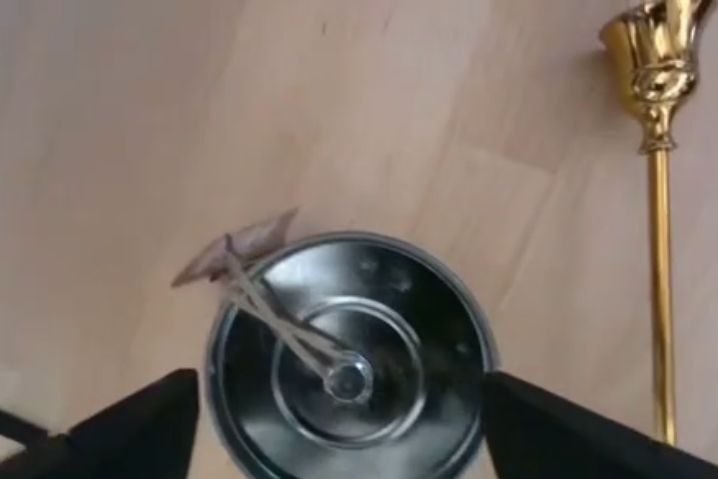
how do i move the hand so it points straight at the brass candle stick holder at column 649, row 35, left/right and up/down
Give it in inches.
4.4 inches to the right / 3.1 inches up
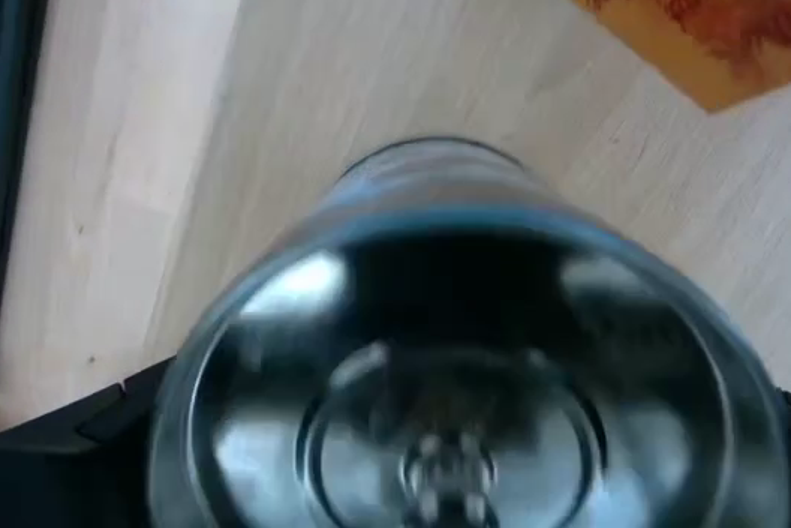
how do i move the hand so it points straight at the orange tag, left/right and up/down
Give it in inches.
1.5 inches to the right / 2.4 inches up
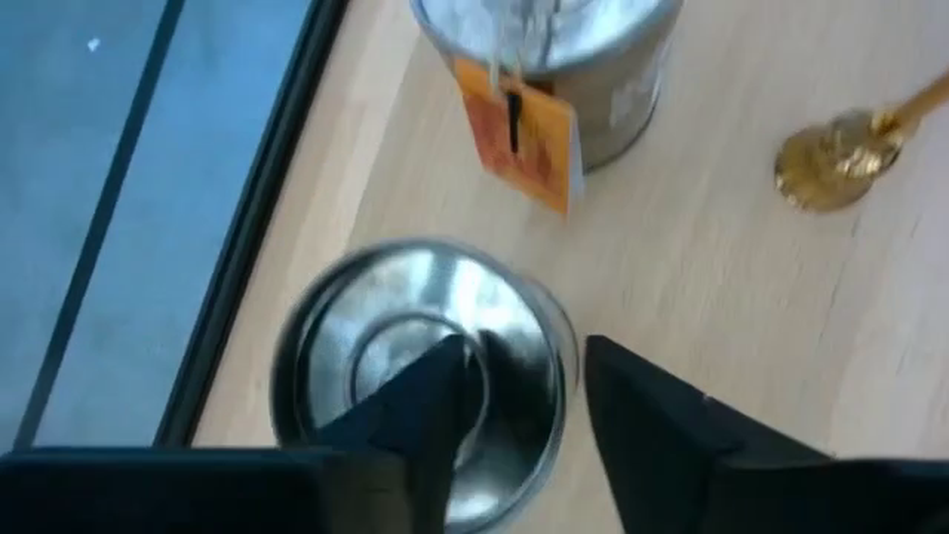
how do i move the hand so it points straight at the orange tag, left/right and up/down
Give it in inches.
0.3 inches to the right / 1.4 inches up
